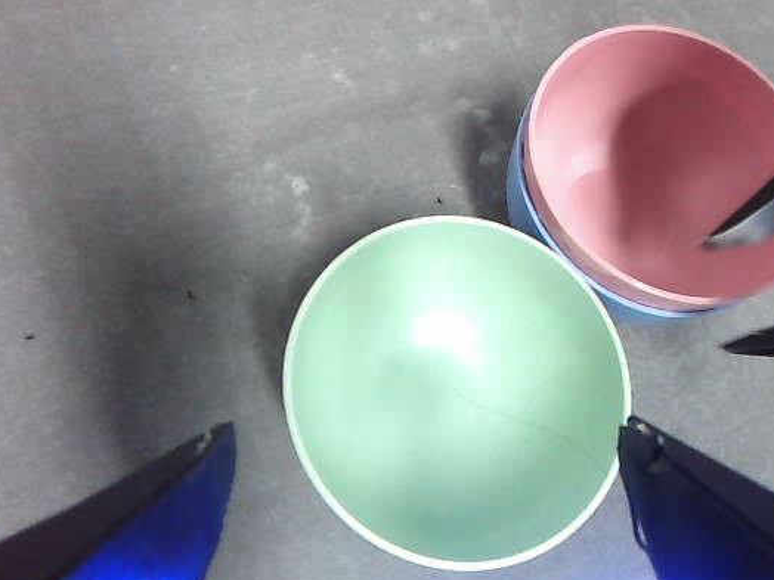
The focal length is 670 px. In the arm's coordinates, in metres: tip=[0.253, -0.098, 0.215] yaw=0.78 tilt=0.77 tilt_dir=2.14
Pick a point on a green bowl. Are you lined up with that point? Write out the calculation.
Green bowl: pixel (458, 393)
Going straight down, the gripper lands at: (360, 511)
Error right in the image ≈ 0.056 m
Error up in the image ≈ 0.066 m
Image right, in the arm's axes = (cos(yaw), sin(yaw)) = (cos(0.78), sin(0.78)) = (0.711, 0.703)
Image up, in the arm's axes = (-sin(yaw), cos(yaw)) = (-0.703, 0.711)
Move = error right × image right + error up × image up = 0.056 × (0.711, 0.703) + 0.066 × (-0.703, 0.711) = (-0.007, 0.086) m
New position = tip + move = (0.253, -0.098) + (-0.007, 0.086) = (0.246, -0.012) m
Distance to move = √((-0.007)² + 0.086²) = 0.086 m
Lined up (within 0.02 m)? 0.086 ≥ 0.02, so no
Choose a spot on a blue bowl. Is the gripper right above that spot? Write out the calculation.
Blue bowl: pixel (522, 208)
Going straight down, the gripper lands at: (360, 511)
Error right in the image ≈ 0.077 m
Error up in the image ≈ 0.147 m
Image right, in the arm's axes = (cos(yaw), sin(yaw)) = (cos(0.78), sin(0.78)) = (0.711, 0.703)
Image up, in the arm's axes = (-sin(yaw), cos(yaw)) = (-0.703, 0.711)
Move = error right × image right + error up × image up = 0.077 × (0.711, 0.703) + 0.147 × (-0.703, 0.711) = (-0.049, 0.159) m
New position = tip + move = (0.253, -0.098) + (-0.049, 0.159) = (0.204, 0.061) m
Distance to move = √((-0.049)² + 0.159²) = 0.166 m
Lined up (within 0.02 m)? 0.166 ≥ 0.02, so no
